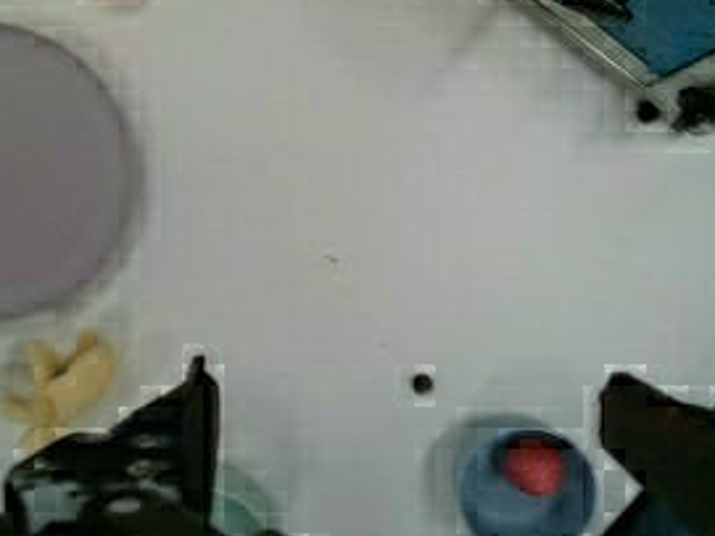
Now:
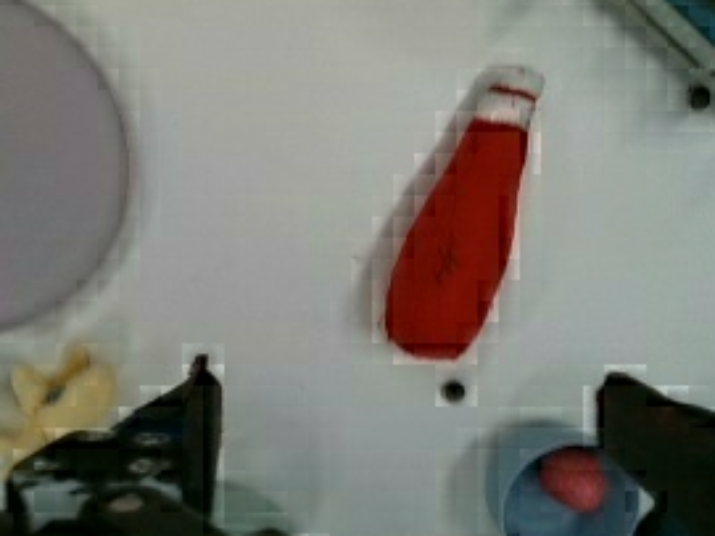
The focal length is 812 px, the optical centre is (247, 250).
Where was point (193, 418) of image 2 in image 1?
on the gripper
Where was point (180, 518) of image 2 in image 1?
on the gripper
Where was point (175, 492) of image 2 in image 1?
on the gripper
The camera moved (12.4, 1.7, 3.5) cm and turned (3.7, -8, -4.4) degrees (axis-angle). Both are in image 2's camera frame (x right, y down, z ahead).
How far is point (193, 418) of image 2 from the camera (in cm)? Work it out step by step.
Match in image 1: it moves with the camera, so can't triangulate
Depth: about 13.2 cm
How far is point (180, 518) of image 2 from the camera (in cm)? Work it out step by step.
Match in image 1: it moves with the camera, so can't triangulate
Depth: about 9.9 cm
